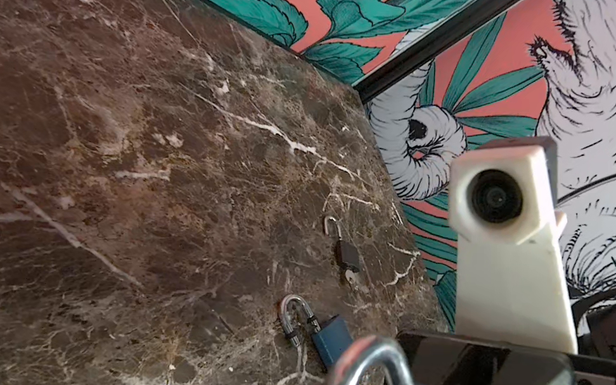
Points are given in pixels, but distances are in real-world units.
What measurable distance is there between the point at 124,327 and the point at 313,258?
0.216 metres

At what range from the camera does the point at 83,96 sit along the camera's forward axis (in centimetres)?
32.5

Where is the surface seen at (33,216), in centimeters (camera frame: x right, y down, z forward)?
(-14.6, 1.5, 26.1)

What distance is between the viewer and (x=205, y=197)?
36.9cm

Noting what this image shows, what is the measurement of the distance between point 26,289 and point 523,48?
2.430 feet

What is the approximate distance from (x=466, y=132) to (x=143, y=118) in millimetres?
569

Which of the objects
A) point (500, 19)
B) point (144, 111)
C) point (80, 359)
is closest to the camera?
point (80, 359)

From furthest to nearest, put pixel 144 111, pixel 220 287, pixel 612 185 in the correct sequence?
1. pixel 612 185
2. pixel 144 111
3. pixel 220 287

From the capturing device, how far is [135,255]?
296 millimetres

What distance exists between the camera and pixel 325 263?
46.6 cm

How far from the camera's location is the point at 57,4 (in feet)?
1.131

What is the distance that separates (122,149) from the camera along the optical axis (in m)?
0.329

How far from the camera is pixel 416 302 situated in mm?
609

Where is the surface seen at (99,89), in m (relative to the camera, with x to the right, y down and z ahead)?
(-0.141, -0.064, 0.338)

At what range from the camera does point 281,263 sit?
16.00 inches

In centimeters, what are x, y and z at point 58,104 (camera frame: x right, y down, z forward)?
(-15.2, -4.9, 30.7)

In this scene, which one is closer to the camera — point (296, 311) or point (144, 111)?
point (144, 111)

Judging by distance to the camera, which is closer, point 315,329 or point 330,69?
point 315,329

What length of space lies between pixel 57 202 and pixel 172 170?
93mm

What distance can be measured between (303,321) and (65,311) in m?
0.197

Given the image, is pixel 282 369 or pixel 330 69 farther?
pixel 330 69

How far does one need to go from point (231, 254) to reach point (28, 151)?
0.144 m

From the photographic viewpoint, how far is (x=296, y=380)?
0.351 meters
